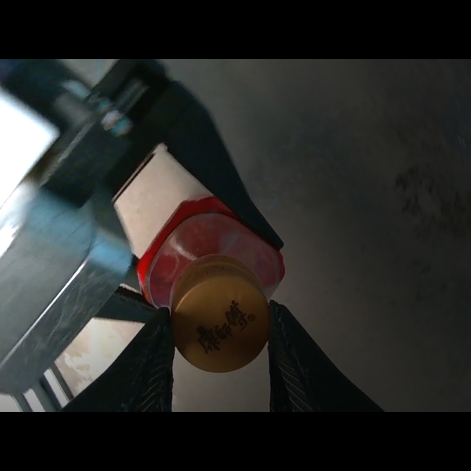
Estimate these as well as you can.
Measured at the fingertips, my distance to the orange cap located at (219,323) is 0.3 inches.
